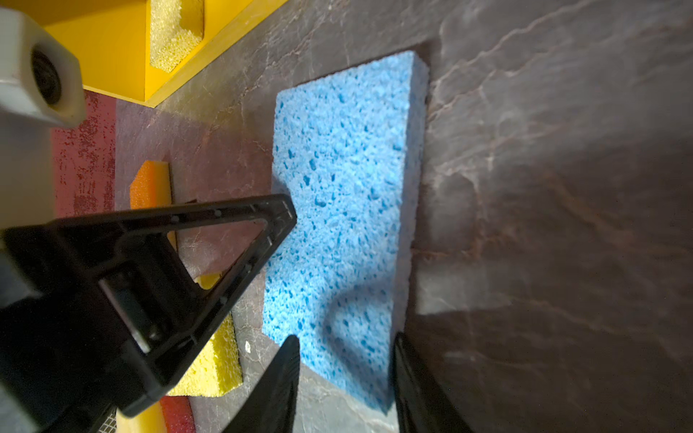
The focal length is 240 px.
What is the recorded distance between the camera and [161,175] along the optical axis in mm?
260

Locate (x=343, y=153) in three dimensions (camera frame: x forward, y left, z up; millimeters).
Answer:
(99, -1, 22)

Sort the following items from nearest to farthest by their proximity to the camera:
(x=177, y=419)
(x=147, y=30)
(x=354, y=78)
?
1. (x=354, y=78)
2. (x=177, y=419)
3. (x=147, y=30)

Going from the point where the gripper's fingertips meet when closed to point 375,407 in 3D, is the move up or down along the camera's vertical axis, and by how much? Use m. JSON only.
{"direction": "down", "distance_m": 0.017}

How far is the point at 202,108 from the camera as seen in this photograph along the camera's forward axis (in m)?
0.215

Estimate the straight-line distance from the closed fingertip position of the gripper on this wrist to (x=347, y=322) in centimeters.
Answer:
1.0

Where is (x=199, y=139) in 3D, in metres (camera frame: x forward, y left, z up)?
(0.220, 0.129, 0.061)

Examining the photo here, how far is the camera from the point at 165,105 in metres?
0.278

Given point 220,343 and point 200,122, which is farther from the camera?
point 200,122

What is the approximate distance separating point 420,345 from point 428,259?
0.031m

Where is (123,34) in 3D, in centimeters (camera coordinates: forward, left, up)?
(27.3, 24.5, 18.6)

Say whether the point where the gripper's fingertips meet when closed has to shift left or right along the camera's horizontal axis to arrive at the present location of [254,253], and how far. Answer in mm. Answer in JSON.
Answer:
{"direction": "left", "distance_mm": 40}

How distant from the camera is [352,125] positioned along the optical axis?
0.096m

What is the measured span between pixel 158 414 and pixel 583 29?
34.1 cm

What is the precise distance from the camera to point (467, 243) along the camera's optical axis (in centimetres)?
8.3

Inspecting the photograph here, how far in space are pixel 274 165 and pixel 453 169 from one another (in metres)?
0.087

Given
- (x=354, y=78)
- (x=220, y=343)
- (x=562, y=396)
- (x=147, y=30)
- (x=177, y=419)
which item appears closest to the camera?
(x=562, y=396)

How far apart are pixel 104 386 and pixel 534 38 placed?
0.555ft

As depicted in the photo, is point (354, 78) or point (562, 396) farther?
point (354, 78)

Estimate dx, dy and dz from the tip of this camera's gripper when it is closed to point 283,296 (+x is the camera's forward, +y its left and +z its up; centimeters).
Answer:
(2.7, 3.0, 1.1)

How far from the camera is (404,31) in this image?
0.097 m

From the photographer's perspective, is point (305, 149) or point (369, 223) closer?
point (369, 223)

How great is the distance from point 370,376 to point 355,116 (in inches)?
3.66

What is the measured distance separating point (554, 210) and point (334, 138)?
77 millimetres

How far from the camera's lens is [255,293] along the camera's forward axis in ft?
0.529

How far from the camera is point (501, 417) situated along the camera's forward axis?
76mm

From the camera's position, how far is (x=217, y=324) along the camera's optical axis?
3.87 inches
